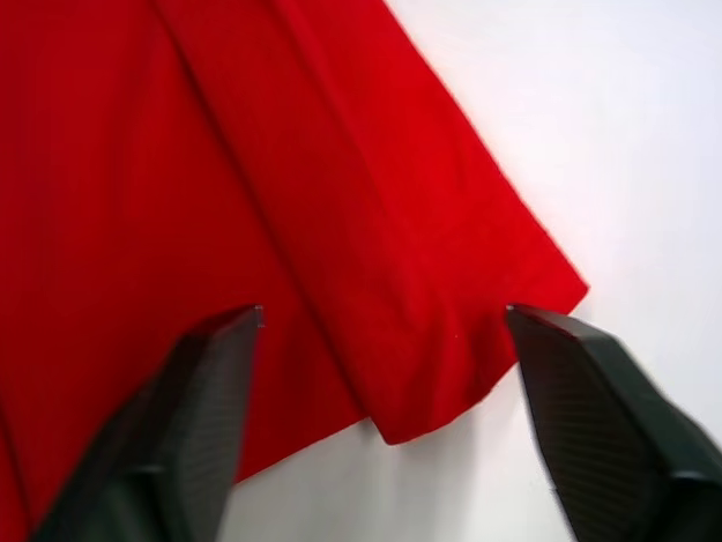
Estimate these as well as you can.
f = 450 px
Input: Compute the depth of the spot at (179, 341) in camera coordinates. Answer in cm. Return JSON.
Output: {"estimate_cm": 7.3}
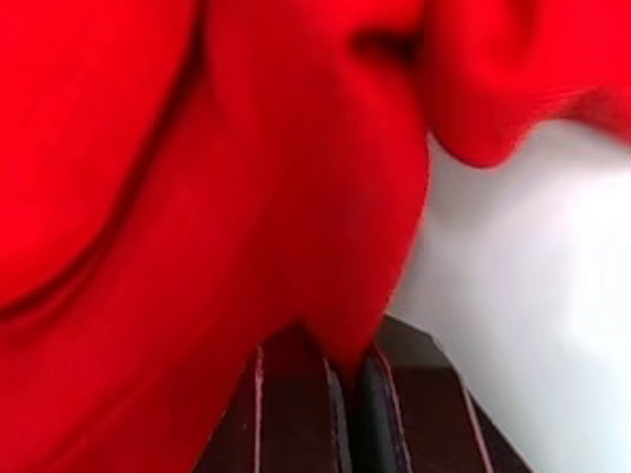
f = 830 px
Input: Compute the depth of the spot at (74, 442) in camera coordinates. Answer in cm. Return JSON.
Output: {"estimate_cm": 10.0}
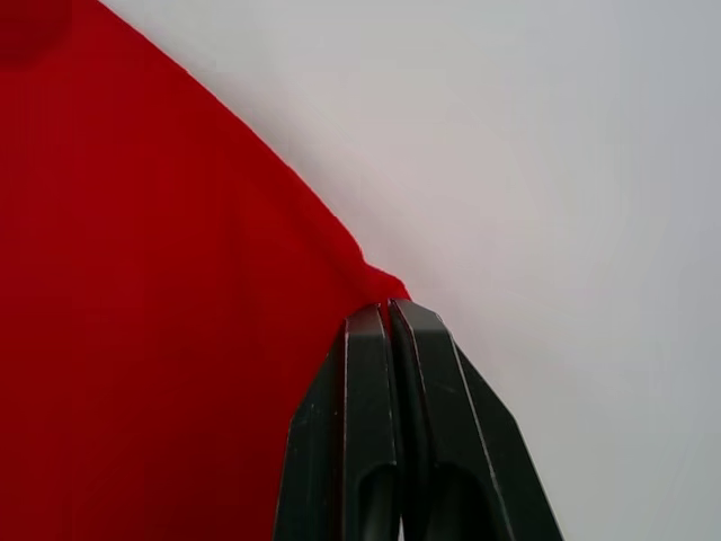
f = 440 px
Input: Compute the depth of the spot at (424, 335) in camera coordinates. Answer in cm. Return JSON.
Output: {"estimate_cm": 7.3}
